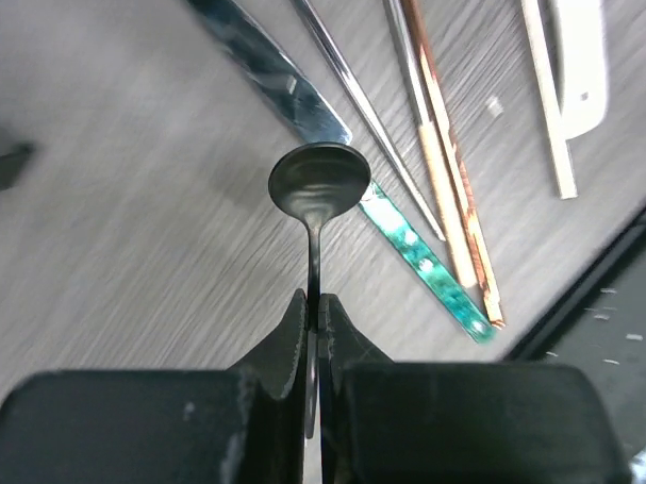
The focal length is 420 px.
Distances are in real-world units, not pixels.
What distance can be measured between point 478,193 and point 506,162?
0.02 metres

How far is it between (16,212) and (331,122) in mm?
134

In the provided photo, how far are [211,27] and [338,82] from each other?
0.174 ft

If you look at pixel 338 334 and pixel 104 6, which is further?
pixel 104 6

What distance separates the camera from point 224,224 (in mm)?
183

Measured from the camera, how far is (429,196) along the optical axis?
19.2 cm

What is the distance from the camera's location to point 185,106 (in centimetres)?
16.7

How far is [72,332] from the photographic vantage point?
189 mm

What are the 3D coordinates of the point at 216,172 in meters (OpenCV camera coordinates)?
(-0.045, -0.029, 0.176)

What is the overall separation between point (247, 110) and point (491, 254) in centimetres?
13.3

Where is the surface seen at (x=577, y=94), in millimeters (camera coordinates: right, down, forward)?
(109, -63, 177)

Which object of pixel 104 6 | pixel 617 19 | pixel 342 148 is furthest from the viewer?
pixel 617 19

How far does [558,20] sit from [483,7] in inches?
1.20

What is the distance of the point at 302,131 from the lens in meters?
0.17

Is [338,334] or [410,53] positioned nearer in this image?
[338,334]

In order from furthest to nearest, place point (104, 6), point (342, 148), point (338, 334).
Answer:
1. point (104, 6)
2. point (342, 148)
3. point (338, 334)

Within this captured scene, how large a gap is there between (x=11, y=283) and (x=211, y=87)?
120 mm

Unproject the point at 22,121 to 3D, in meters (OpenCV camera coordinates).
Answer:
(-0.115, -0.046, 0.160)

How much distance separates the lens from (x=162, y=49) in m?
0.16

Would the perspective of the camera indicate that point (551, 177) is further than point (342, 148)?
Yes

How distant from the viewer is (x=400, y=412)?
3.2 cm

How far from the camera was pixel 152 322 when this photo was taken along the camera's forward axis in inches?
7.57

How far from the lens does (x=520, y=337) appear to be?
22.4 cm
